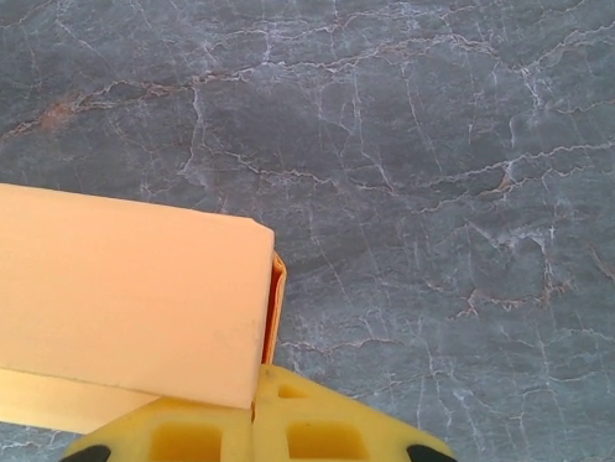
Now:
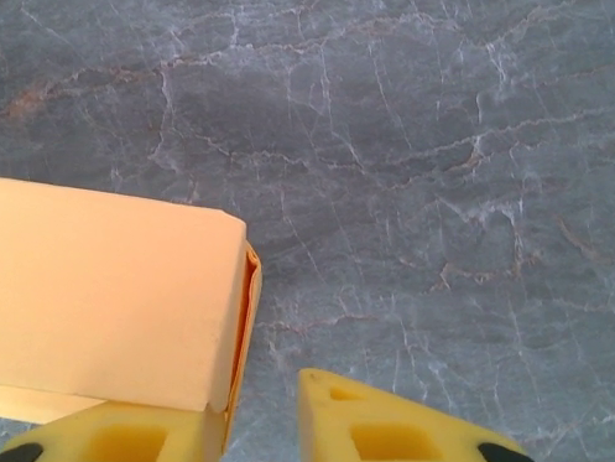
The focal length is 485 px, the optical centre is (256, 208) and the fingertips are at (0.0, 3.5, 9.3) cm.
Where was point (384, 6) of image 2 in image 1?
[418, 27]
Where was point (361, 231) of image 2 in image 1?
[389, 253]
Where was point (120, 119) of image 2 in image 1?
[151, 133]
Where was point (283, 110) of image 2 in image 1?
[314, 129]
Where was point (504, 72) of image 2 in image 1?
[538, 97]
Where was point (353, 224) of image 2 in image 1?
[381, 246]
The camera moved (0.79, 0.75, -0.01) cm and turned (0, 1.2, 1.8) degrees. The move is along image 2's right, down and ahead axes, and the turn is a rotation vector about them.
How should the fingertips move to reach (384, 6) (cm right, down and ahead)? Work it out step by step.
Same point in image 1: (418, 27)
Lens distortion: small
With the camera's turn undone = (418, 27) rotated by (0, -1.2, -1.8) degrees = (401, 23)
Disparity in x = 401 - 384 = 17 px
Pixels from centre = 401 - 256 = 145 px
Depth = (focal length * move right - pixels from centre * move ahead) / disparity = (485 * 0.79 - 145 * (-0.01)) / 17 = (383.15 - (-1.45)) / 17 = 384.6 / 17 = 22.6 cm
Right of the camera = (x - centre x) * depth / focal length = (384 - 256) * 22.6 / 485 = 6.0 cm
Down from the camera = (y - centre y) * depth / focal length = (6 - 208) * 22.6 / 485 = -9.4 cm
From the fingertips = (right, down, depth) - fingertips = (6.0, -9.4, 22.6) - (0.0, 3.5, 9.3) = (6.0, -12.9, 13.3) cm
Would closing now pinch that exact spot? no
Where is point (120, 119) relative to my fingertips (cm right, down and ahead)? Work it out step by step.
Same point in image 1: (151, 133)
Lens distortion: small
With the camera's turn undone = (151, 133) rotated by (0, -1.2, -1.8) degrees = (138, 136)
Disparity in x = 138 - 120 = 18 px
Pixels from centre = 138 - 256 = -118 px
Depth = (focal length * move right - pixels from centre * move ahead) / disparity = (485 * 0.79 - (-118) * (-0.01)) / 18 = (383.15 - 1.18) / 18 = 381.97 / 18 = 21.2 cm
Right of the camera = (x - centre x) * depth / focal length = (120 - 256) * 21.2 / 485 = -5.9 cm
Down from the camera = (y - centre y) * depth / focal length = (119 - 208) * 21.2 / 485 = -3.9 cm
From the fingertips = (right, down, depth) - fingertips = (-5.9, -3.9, 21.2) - (0.0, 3.5, 9.3) = (-5.9, -7.4, 11.9) cm
Would closing now pinch that exact spot? no
